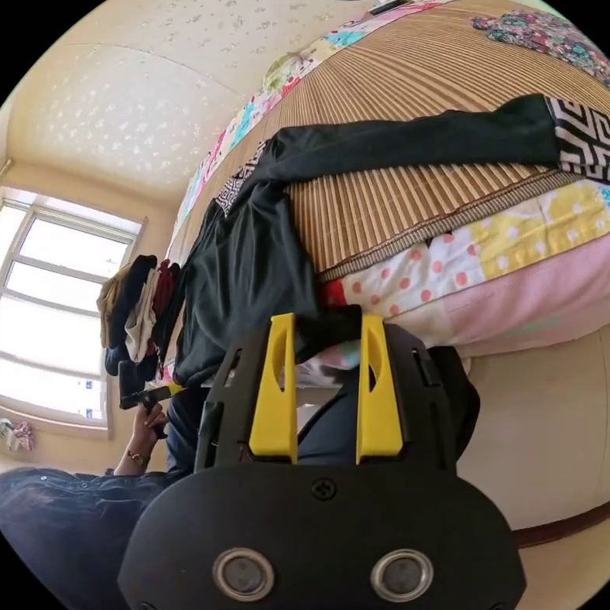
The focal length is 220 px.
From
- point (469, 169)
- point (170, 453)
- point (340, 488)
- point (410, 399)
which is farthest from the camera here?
point (170, 453)

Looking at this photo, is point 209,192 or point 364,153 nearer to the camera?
point 364,153

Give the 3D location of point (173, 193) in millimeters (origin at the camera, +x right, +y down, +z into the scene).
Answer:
(-1295, -1100, 1785)

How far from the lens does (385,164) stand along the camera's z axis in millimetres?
194

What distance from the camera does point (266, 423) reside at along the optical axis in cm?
6.4

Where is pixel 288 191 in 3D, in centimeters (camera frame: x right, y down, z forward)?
(-2.7, -17.2, 30.8)

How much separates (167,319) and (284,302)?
1.974ft

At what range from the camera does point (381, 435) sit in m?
0.06

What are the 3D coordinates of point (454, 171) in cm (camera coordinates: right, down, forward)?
(12.9, -12.2, 14.6)

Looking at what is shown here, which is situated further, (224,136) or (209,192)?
(224,136)

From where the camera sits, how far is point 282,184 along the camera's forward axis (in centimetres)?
30.1

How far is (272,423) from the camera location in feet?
0.21

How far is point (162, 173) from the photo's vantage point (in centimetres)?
153.7

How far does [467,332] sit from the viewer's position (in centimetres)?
14.3

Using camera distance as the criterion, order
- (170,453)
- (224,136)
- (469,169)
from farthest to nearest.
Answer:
1. (224,136)
2. (170,453)
3. (469,169)

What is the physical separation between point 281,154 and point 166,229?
201.5 centimetres

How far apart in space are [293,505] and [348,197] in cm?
25.9

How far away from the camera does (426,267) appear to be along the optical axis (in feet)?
0.51

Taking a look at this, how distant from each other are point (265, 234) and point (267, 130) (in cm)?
50.1

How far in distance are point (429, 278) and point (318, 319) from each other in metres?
0.10

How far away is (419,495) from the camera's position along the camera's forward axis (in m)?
0.04

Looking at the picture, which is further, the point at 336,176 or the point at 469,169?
the point at 336,176

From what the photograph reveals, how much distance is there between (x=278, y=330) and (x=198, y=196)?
4.027ft
